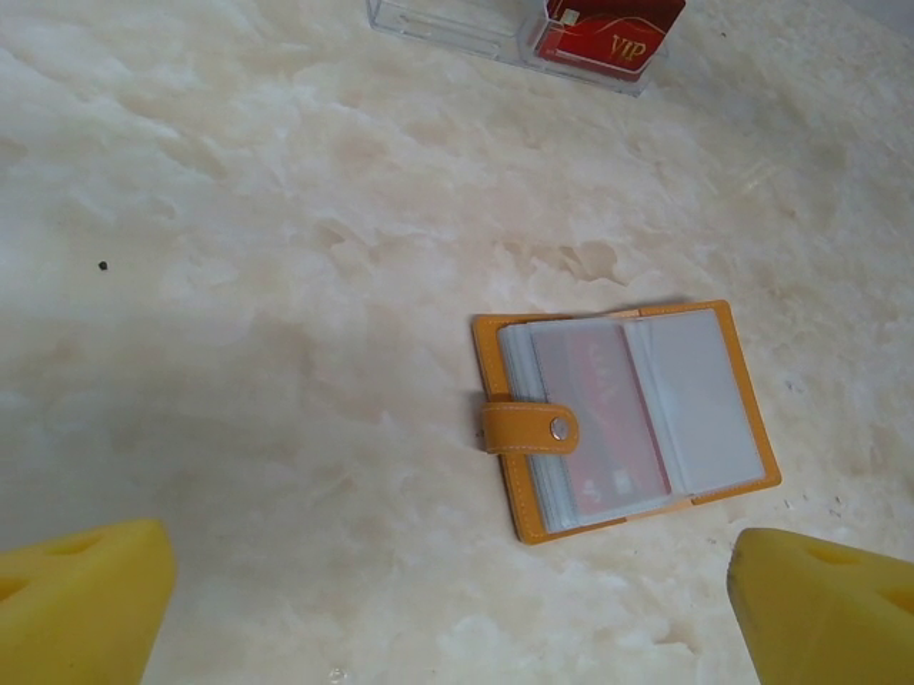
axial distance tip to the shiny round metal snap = 13.0 centimetres
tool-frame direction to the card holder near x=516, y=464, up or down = down
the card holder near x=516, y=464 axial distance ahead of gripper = 12.6 centimetres
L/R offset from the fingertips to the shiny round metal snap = right: 4.6 centimetres
